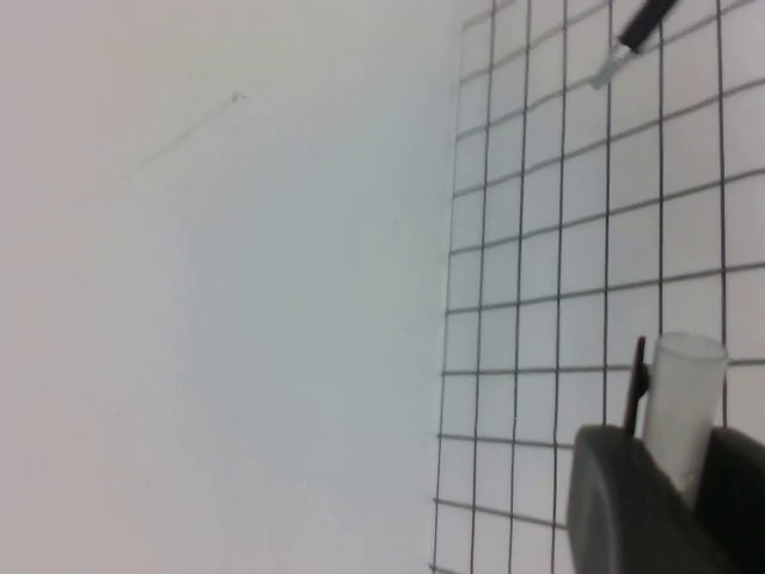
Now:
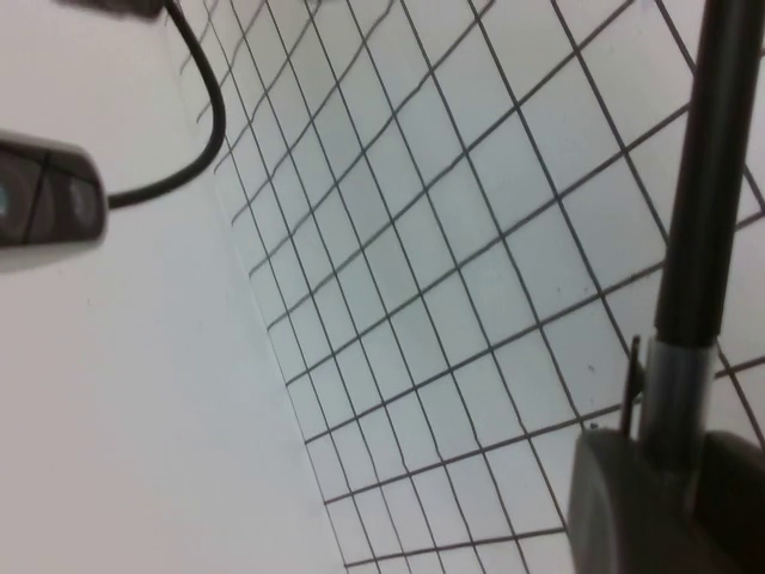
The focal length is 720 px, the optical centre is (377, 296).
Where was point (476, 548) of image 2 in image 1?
hidden
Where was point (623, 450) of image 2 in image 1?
on the gripper
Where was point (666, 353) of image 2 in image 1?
moved
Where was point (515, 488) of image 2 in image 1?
hidden
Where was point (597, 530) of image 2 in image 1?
on the gripper
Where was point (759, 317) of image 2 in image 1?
out of view
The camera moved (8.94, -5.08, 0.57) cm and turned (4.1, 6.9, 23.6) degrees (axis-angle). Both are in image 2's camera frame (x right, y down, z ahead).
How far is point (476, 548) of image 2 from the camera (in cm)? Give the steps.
In image 1: hidden, so can't triangulate
Depth by eye ≈ 47.4 cm
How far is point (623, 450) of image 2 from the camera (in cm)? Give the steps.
In image 1: it moves with the camera, so can't triangulate
Depth by eye ≈ 10.1 cm
